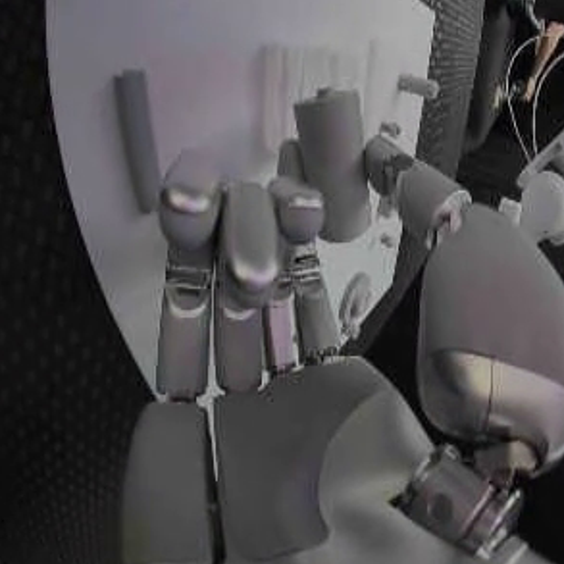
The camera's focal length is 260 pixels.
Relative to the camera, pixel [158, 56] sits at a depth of 9.7 cm.
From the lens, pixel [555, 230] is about 20.3 cm away.
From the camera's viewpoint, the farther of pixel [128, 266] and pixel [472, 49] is pixel [472, 49].
